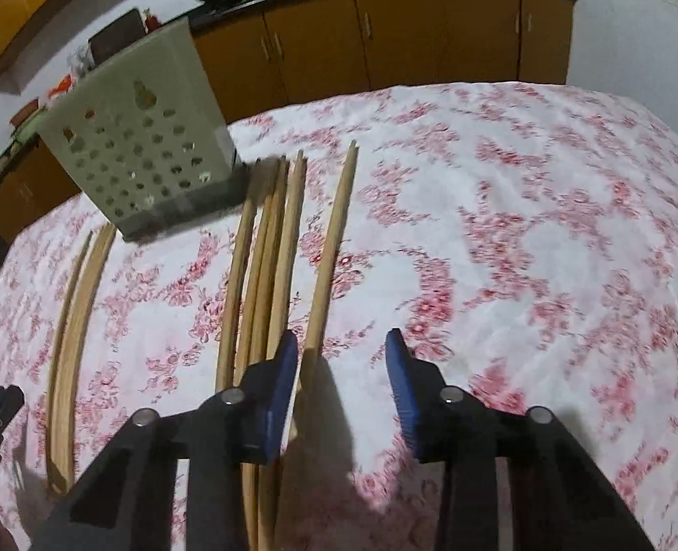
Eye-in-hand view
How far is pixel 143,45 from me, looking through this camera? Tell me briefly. The camera is 10.7 cm from pixel 143,45.
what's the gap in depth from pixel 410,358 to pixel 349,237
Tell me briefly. Looks like 8.6 cm.
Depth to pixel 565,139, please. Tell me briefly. 21.2 cm.
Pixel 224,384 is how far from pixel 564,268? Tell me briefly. My estimate is 19.6 cm.
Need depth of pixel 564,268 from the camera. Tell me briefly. I'd estimate 14.1 cm.
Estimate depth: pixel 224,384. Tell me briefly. Close to 13.8 cm.
